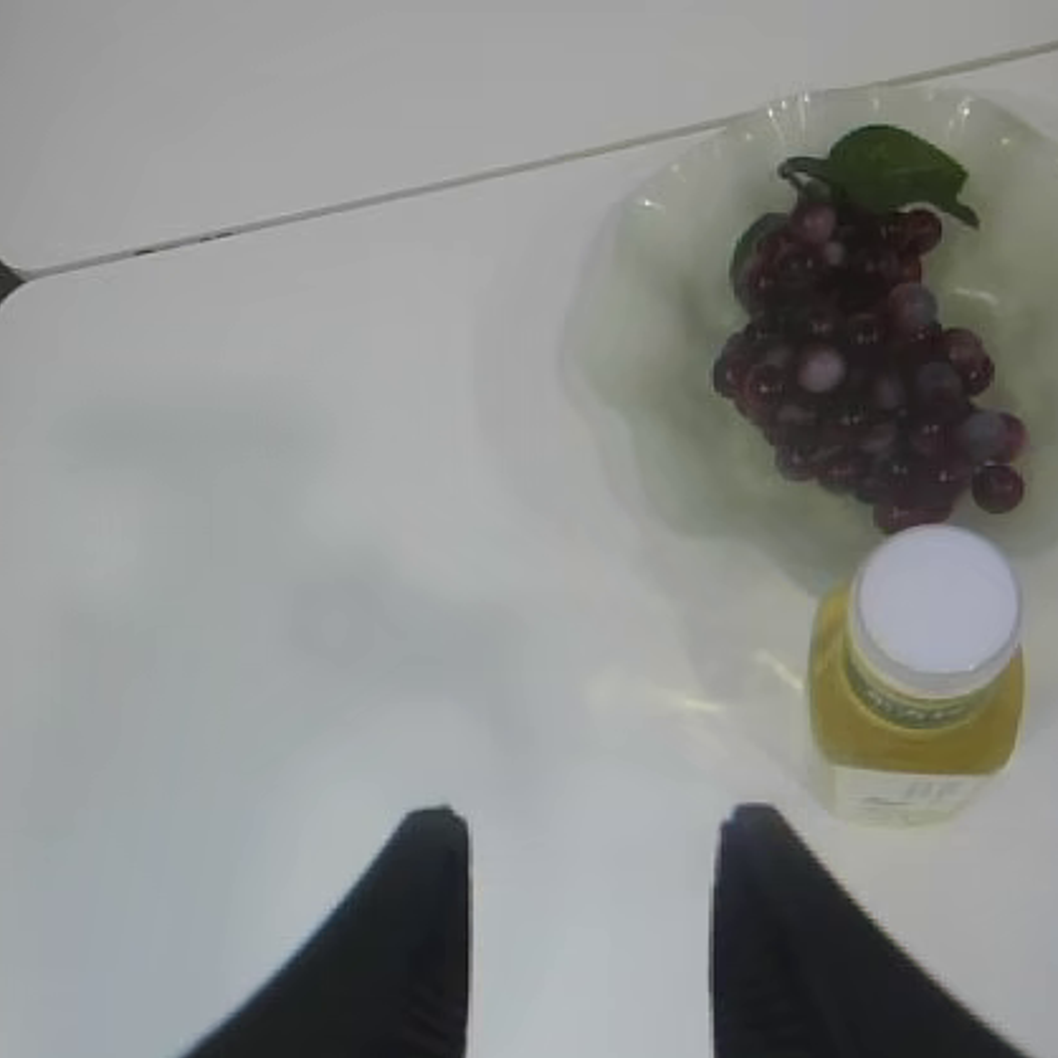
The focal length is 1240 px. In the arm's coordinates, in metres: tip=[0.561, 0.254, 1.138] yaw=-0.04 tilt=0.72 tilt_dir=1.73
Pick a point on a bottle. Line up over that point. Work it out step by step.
Bottle: at (914, 682)
Spot straight below the gripper: (742, 972)
Error right in the image ≈ 0.051 m
Error up in the image ≈ 0.063 m
Image right, in the arm's axes = (cos(yaw), sin(yaw)) = (cos(-0.04), sin(-0.04)) = (0.999, -0.040)
Image up, in the arm's axes = (-sin(yaw), cos(yaw)) = (0.040, 0.999)
Move = error right * image right + error up * image up = 0.051 * (0.999, -0.040) + 0.063 * (0.040, 0.999) = (0.053, 0.061) m
Goal = tip + move = (0.561, 0.254) + (0.053, 0.061) = (0.614, 0.315) m
Length of the move = sqrt(0.053^2 + 0.061^2) = 0.081 m
Lined up to begin with (within 0.02 m)? 0.081 >= 0.02, so no
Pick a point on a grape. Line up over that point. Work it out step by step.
Grape: at (1001, 487)
Spot straight below the gripper: (742, 972)
Error right in the image ≈ 0.103 m
Error up in the image ≈ 0.173 m
Image right, in the arm's axes = (cos(yaw), sin(yaw)) = (cos(-0.04), sin(-0.04)) = (0.999, -0.040)
Image up, in the arm's axes = (-sin(yaw), cos(yaw)) = (0.040, 0.999)
Move = error right * image right + error up * image up = 0.103 * (0.999, -0.040) + 0.173 * (0.040, 0.999) = (0.110, 0.169) m
Goal = tip + move = (0.561, 0.254) + (0.110, 0.169) = (0.671, 0.423) m
Length of the move = sqrt(0.110^2 + 0.169^2) = 0.202 m
Lined up to begin with (within 0.02 m)? 0.202 >= 0.02, so no
